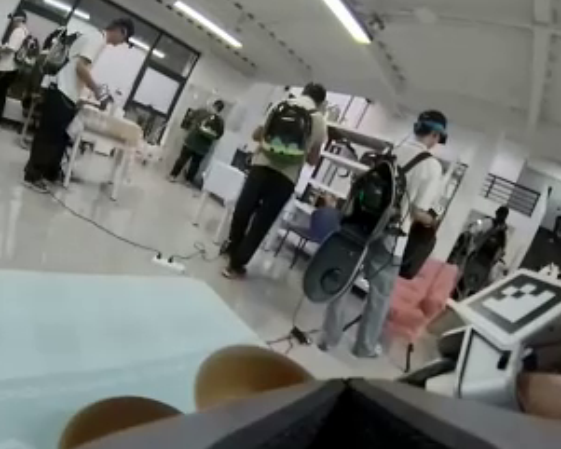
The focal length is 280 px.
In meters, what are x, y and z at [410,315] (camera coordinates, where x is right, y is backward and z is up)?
(0.927, -1.800, -0.662)

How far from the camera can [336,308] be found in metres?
1.753

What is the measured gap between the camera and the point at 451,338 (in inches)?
5.71

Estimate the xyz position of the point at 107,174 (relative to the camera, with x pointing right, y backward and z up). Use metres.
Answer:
(-2.400, -3.711, 0.707)

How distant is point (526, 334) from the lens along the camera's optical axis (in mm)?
102

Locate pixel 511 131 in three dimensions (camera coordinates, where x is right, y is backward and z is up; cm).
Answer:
(272.6, -261.5, 121.6)

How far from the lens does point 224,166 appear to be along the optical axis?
3.027m

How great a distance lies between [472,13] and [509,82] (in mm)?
993

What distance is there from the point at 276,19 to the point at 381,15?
1.747 metres

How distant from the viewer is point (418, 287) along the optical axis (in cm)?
205.2

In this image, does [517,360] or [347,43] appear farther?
[347,43]

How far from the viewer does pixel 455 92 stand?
3071 millimetres

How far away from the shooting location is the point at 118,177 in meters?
2.871

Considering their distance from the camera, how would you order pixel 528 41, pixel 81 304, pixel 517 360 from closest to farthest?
pixel 517 360, pixel 81 304, pixel 528 41

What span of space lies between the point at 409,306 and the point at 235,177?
205.0 centimetres

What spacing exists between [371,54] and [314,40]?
1.084m

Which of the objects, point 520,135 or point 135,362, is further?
point 520,135

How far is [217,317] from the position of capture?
484mm

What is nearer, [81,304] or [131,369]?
[131,369]

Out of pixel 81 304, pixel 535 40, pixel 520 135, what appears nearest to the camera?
pixel 81 304

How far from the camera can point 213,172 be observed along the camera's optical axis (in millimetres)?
3114

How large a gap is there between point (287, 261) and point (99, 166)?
3.091 meters

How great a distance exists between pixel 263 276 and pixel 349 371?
1249 millimetres
